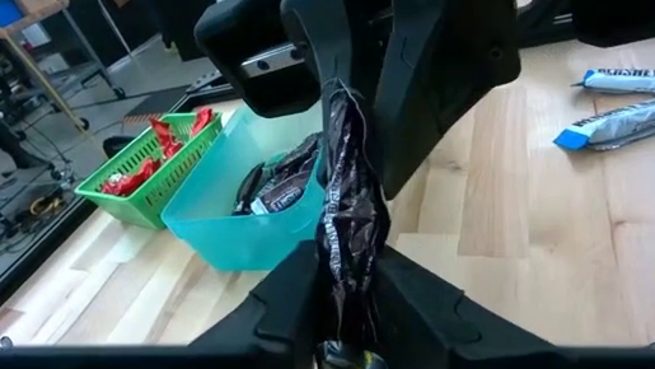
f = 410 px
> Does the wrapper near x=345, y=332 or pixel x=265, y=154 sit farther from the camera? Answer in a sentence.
The more distant is pixel x=265, y=154.
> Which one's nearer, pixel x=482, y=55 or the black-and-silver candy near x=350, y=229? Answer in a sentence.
The black-and-silver candy near x=350, y=229 is in front.
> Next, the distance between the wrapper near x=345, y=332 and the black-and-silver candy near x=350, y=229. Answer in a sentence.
That's roughly 2.3 cm.
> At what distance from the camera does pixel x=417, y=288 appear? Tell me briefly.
Roughly 7.8 cm.
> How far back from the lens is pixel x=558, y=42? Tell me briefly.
44.9 cm from the camera.
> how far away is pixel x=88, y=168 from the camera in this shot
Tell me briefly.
298.5 cm, roughly.
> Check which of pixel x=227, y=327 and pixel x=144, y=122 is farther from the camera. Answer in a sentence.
It would be pixel x=144, y=122.
